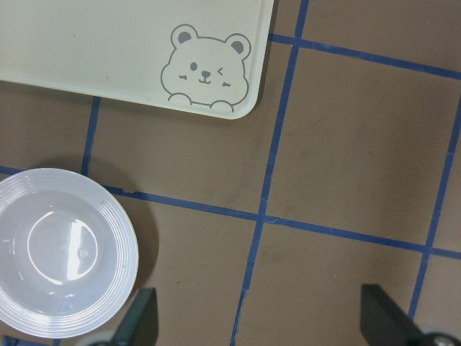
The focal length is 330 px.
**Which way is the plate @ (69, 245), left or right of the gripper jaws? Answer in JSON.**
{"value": "left"}

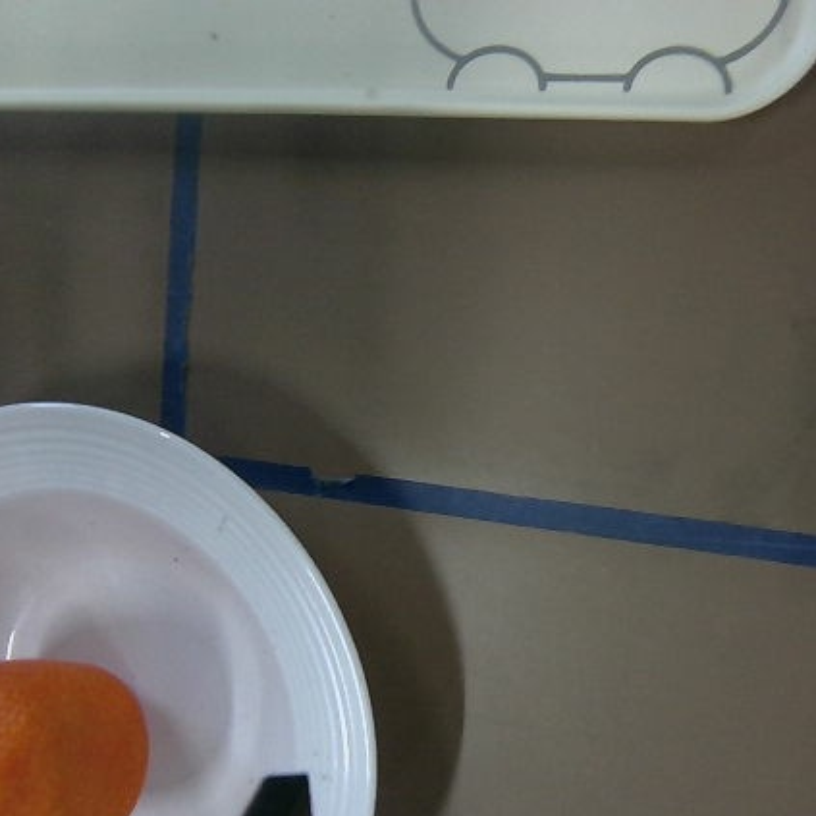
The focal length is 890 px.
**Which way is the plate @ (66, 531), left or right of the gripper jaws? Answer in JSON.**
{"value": "left"}

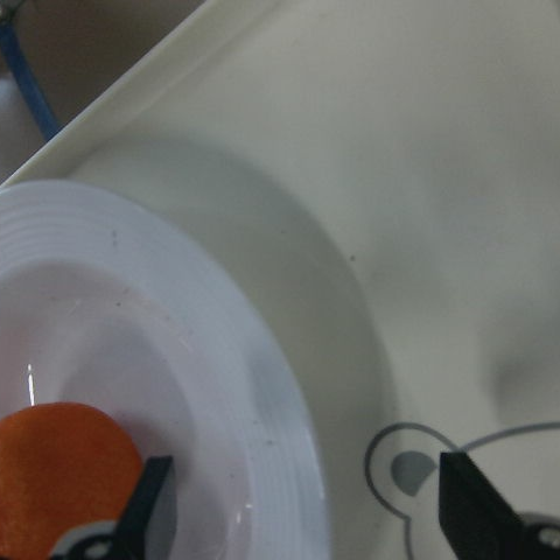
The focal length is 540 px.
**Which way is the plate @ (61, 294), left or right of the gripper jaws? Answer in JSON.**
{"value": "left"}

